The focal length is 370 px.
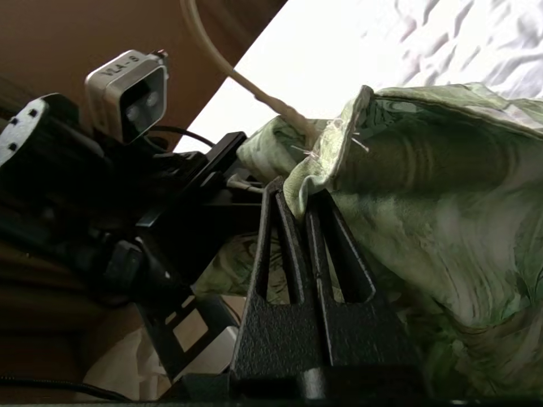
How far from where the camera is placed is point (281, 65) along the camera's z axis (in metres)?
0.749

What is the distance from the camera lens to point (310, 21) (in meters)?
0.747

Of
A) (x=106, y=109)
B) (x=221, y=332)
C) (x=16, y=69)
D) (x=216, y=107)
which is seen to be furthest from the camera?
(x=16, y=69)

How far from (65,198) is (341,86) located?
1.698 ft

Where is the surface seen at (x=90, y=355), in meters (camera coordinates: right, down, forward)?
(-0.835, 0.702, 1.657)

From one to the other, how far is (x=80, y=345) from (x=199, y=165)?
1849mm

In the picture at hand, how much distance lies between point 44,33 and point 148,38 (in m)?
0.327

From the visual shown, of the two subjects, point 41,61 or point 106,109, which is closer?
point 106,109

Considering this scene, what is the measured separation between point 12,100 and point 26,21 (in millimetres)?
246

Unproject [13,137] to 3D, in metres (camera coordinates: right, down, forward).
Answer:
(-0.187, -0.048, 0.261)

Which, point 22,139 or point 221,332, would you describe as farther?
point 221,332

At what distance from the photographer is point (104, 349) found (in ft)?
5.323

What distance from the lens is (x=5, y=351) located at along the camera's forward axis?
146.8 centimetres

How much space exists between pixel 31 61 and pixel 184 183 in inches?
46.34

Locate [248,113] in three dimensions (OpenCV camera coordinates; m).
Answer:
(-0.049, -0.188, 0.758)

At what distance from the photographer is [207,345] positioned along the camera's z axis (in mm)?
618

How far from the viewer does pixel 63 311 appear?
1602 mm

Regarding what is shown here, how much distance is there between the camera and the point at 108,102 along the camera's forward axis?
0.776 ft

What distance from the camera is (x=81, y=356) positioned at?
5.538 ft

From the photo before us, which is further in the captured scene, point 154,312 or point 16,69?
point 16,69

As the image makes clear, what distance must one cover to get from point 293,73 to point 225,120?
17.5 centimetres

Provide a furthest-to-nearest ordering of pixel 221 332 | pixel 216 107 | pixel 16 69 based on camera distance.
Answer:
pixel 16 69, pixel 216 107, pixel 221 332

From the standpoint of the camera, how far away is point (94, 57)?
3.948ft
